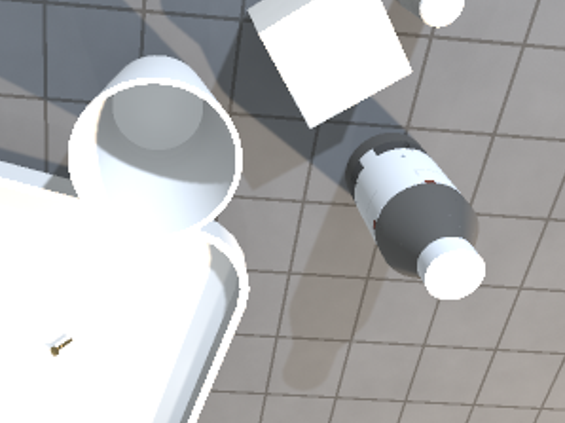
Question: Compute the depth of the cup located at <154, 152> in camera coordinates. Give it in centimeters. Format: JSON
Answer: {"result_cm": 43.5}

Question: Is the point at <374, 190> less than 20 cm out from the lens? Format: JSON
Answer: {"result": false}

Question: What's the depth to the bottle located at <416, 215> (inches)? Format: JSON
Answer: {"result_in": 14.9}

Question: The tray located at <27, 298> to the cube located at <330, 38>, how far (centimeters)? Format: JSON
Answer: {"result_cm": 27.8}

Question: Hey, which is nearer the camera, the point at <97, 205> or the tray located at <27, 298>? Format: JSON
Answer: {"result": "point at <97, 205>"}

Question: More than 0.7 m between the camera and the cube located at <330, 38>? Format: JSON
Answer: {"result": false}

